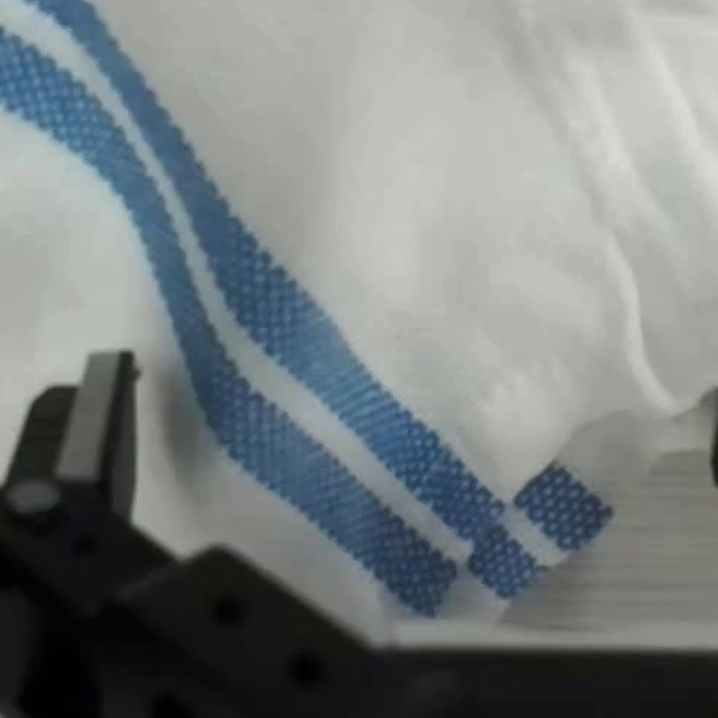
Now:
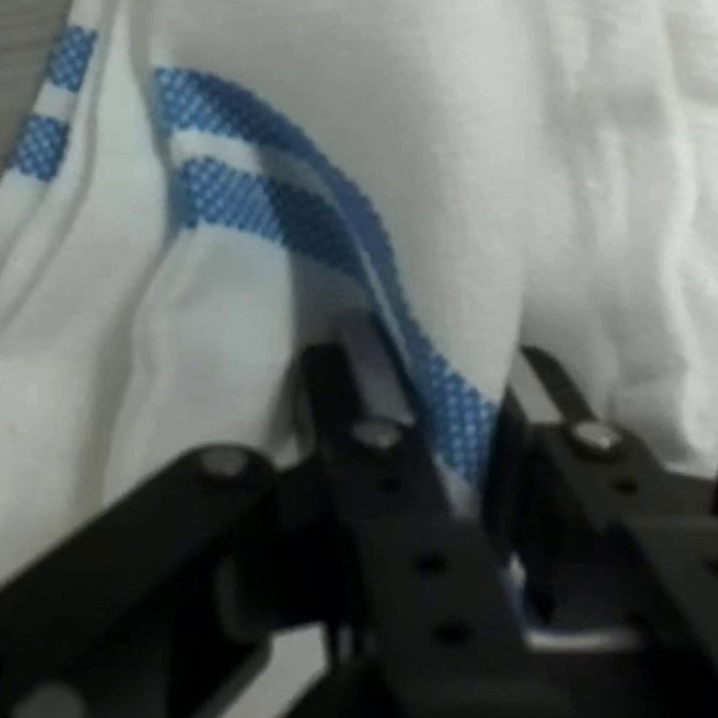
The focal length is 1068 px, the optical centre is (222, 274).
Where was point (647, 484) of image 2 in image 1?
on the gripper
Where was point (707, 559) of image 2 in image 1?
on the gripper
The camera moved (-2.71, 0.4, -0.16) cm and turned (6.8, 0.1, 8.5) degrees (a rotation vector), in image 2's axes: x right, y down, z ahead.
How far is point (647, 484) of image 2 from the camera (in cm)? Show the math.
Match in image 1: it moves with the camera, so can't triangulate
Depth ≈ 12.1 cm
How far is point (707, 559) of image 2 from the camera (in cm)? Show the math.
Match in image 1: it moves with the camera, so can't triangulate
Depth ≈ 9.9 cm
